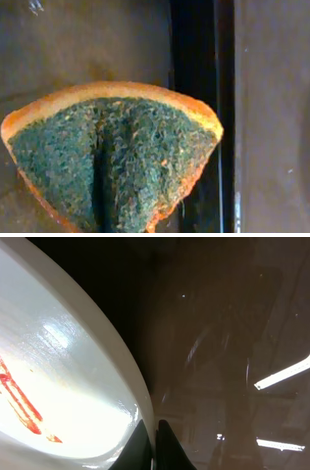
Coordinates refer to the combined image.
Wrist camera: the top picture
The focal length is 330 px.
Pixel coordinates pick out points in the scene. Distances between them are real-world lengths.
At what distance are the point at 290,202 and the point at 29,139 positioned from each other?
0.549 feet

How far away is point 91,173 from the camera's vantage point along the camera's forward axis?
8.3cm

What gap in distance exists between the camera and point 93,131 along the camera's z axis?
8.3 cm

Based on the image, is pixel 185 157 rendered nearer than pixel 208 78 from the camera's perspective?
Yes

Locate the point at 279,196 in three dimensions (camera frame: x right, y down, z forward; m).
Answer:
(0.071, 0.046, 0.198)

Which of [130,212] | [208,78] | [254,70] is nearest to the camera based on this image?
[130,212]

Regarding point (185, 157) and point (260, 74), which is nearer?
point (185, 157)

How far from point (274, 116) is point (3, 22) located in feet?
0.501

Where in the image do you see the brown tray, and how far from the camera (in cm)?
(281,50), 19.3 cm

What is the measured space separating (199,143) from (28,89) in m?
0.102

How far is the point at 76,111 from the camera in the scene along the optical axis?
8.3 cm

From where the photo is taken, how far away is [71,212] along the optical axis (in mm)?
81

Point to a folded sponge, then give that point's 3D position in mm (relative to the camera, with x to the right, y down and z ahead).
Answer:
[110,168], at (-11, 13, 82)

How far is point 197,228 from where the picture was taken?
0.585ft

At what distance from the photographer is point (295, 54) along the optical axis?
19.6cm

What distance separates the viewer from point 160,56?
0.573 feet

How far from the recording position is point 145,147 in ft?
0.277

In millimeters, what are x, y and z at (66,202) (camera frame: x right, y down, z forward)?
(-22, 21, 81)

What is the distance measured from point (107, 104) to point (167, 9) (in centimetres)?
10.5
